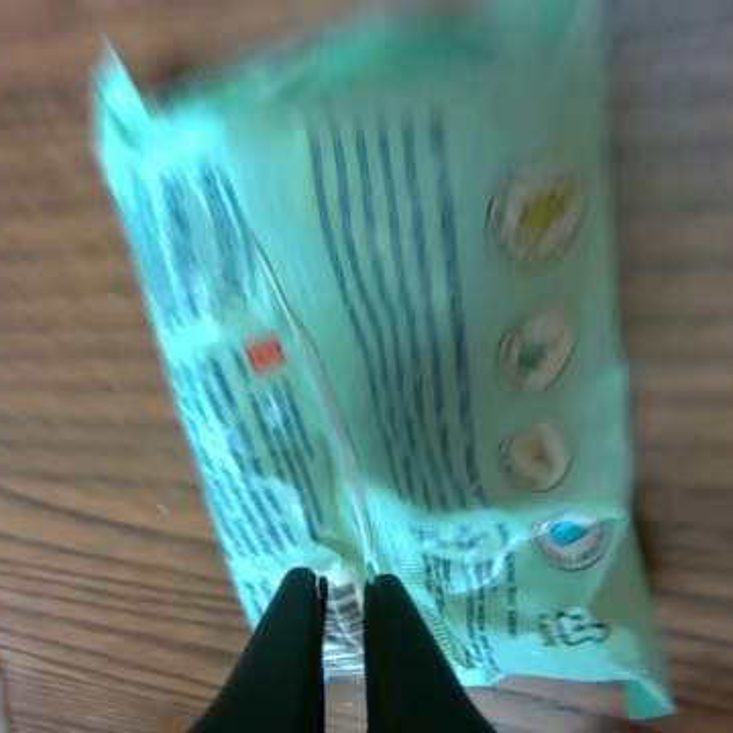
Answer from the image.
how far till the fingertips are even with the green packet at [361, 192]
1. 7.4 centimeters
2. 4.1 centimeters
2. 4.1 centimeters
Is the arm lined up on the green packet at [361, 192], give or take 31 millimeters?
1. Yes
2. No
2. No
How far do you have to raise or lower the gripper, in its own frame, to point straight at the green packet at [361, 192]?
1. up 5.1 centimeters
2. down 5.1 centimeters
1. up 5.1 centimeters
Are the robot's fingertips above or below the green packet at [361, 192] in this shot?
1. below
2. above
1. below
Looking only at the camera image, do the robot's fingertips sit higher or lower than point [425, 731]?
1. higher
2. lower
1. higher
